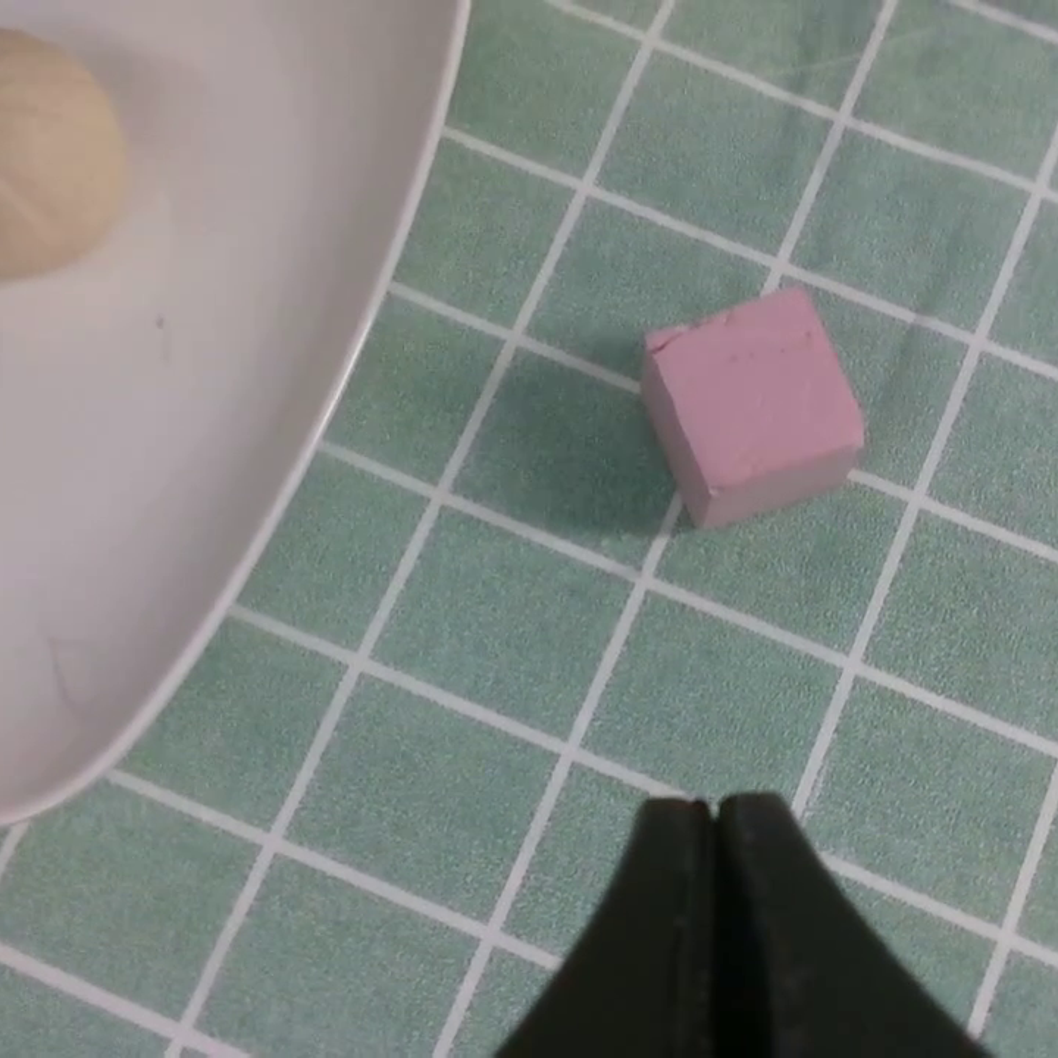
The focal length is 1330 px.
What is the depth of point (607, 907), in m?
0.095
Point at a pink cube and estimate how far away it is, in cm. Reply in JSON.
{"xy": [747, 391], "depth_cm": 26.7}
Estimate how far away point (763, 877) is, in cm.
9.7
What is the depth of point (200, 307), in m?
0.298
